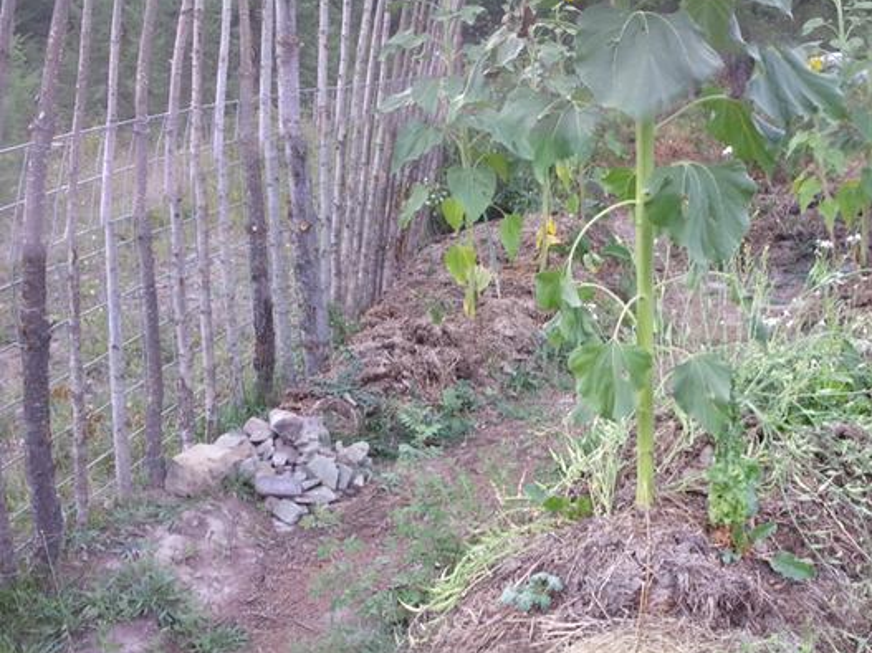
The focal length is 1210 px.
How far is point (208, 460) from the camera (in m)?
3.82
